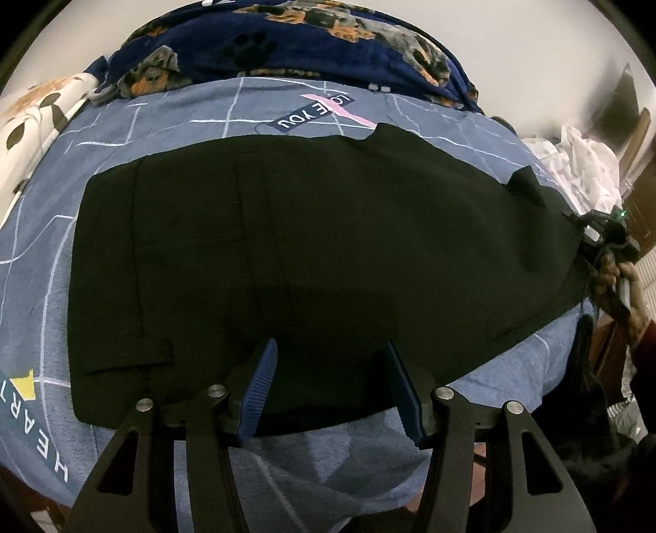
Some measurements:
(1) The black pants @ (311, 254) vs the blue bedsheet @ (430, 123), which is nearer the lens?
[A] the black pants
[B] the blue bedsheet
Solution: A
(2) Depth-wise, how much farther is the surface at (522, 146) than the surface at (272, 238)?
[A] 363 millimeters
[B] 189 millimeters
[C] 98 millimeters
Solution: A
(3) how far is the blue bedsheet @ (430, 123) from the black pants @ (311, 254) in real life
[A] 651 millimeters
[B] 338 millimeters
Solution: B
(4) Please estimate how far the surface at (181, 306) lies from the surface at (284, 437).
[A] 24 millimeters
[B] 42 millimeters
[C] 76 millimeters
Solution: C
